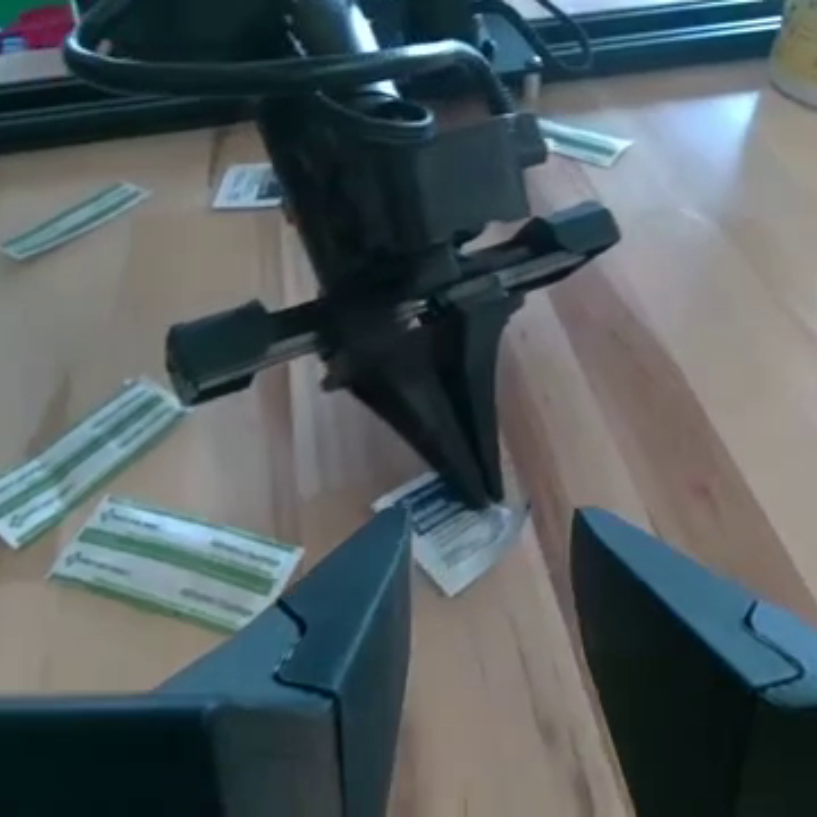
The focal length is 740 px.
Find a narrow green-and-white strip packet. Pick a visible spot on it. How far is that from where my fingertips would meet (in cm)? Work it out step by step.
Where the fingertips would meet: at (503, 535), depth ≈ 10.9 cm
Narrow green-and-white strip packet: at (198, 570), depth ≈ 27.2 cm
Ahead = object depth − fingertip depth = 27.2 − 10.9 = 16.3 cm
Right of the fingertips ≈ -9.7 cm
Down from the fingertips ≈ 4.1 cm
Distance = √(ahead² + right² + down²) = √(16.3² + (-9.7)² + 4.1²) = 19.4 cm
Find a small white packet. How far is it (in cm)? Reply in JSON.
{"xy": [466, 536], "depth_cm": 27.8}
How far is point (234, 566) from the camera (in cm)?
27.3
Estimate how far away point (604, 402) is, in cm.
32.1
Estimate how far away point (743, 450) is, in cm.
30.0
